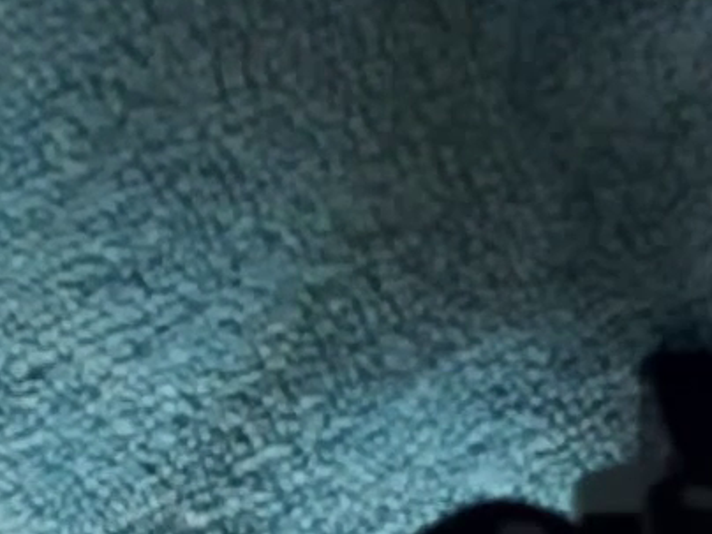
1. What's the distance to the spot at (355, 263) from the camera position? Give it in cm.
Estimated at 15.9 cm.
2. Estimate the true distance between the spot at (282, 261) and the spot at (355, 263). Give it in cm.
Straight line: 0.9 cm.
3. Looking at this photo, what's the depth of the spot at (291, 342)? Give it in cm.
It's roughly 16.3 cm from the lens.
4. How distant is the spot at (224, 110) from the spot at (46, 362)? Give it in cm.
Around 3.9 cm.
